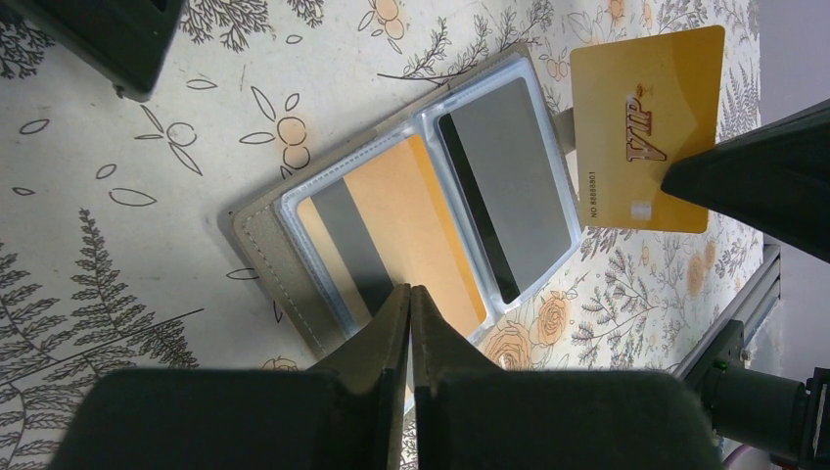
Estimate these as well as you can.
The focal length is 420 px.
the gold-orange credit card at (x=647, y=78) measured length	8.4 centimeters
